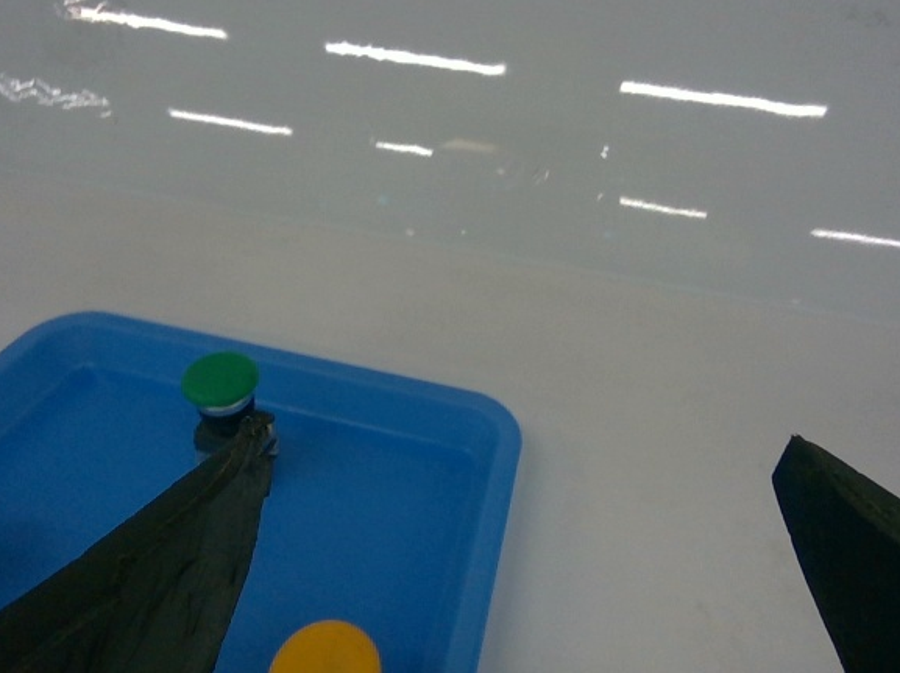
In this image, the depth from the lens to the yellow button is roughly 0.223 m.
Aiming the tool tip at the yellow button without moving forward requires 0.061 m to the left and 0.145 m down.
